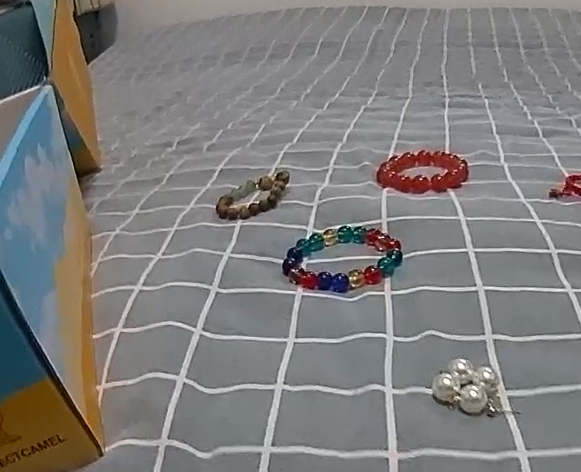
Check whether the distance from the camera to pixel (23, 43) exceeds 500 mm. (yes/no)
Yes
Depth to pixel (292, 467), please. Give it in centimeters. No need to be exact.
Maybe 18 cm.
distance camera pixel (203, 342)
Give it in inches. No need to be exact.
Roughly 10 in from the viewpoint.
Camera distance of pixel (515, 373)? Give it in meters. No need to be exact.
Pixel (515, 373) sits about 0.20 m away.
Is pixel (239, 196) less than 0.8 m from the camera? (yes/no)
Yes
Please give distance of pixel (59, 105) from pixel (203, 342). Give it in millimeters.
roughly 246 mm
